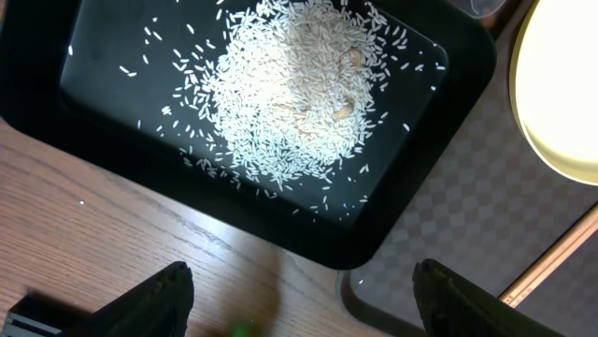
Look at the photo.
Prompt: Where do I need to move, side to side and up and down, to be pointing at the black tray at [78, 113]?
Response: Left by 16.7 centimetres / up by 1.0 centimetres.

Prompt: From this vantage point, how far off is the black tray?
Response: Roughly 22.5 centimetres.

